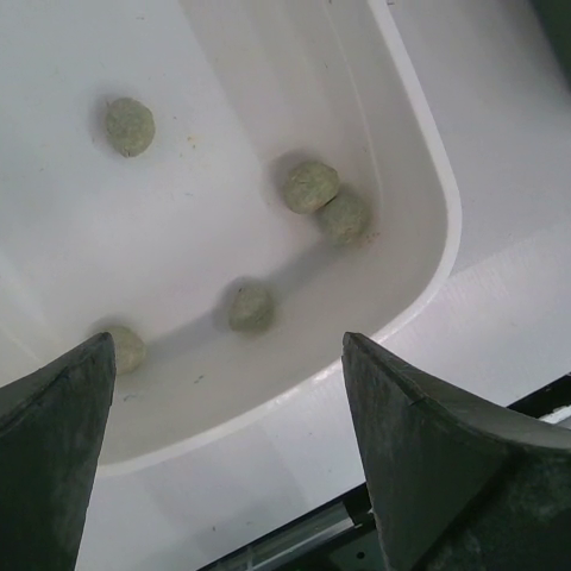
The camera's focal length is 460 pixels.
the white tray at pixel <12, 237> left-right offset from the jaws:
142 millimetres left
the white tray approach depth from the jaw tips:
137 millimetres
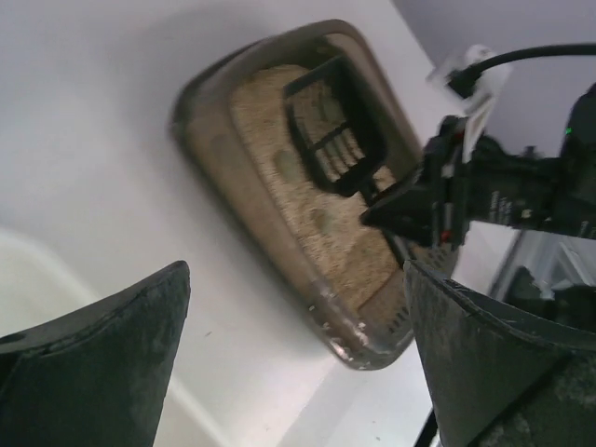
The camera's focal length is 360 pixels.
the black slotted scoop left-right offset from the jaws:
40 millimetres right
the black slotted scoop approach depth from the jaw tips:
225 millimetres
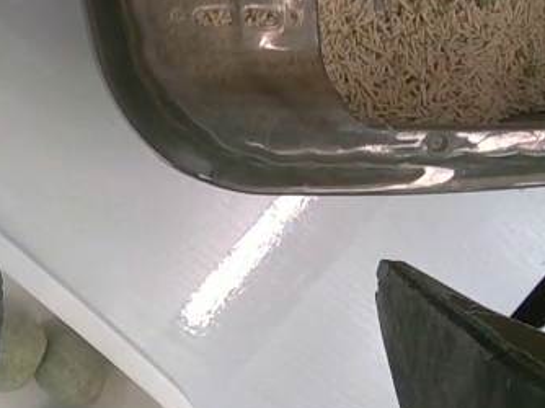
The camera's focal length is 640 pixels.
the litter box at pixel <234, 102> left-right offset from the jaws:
14 millimetres right
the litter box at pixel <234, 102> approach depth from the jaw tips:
65 millimetres
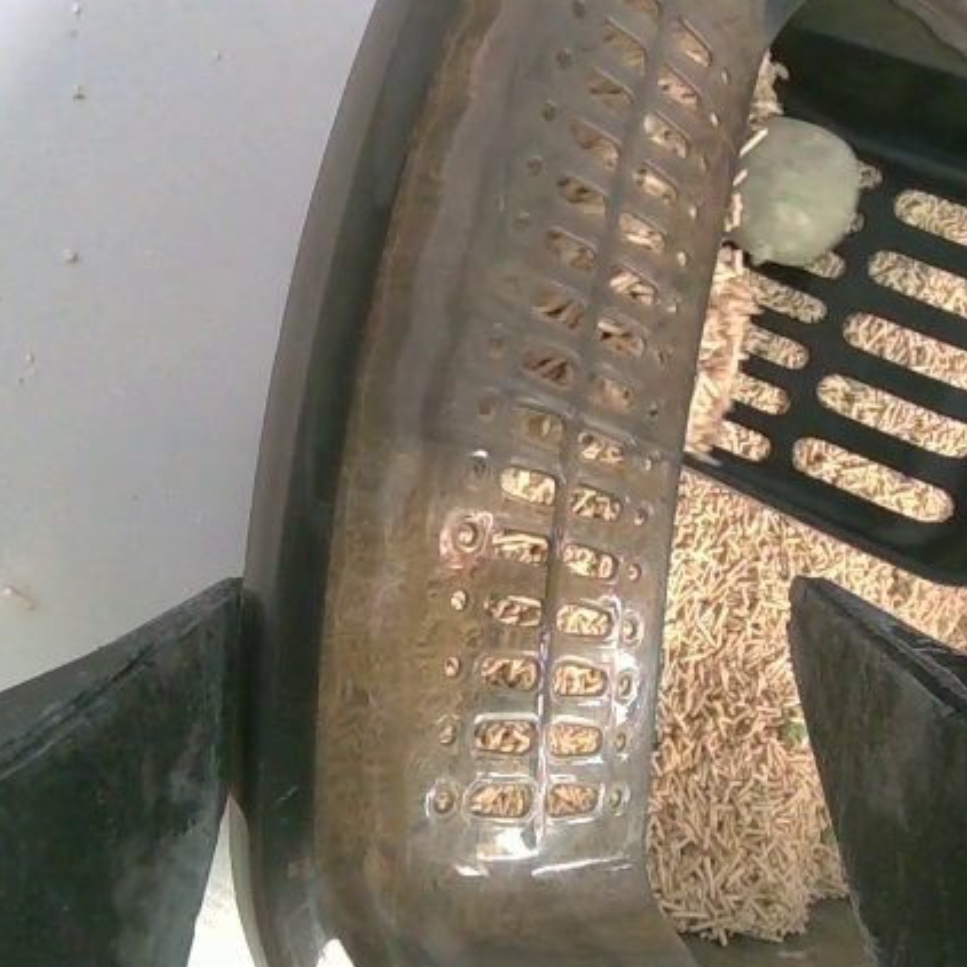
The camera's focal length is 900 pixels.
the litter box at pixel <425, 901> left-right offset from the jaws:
15 millimetres left
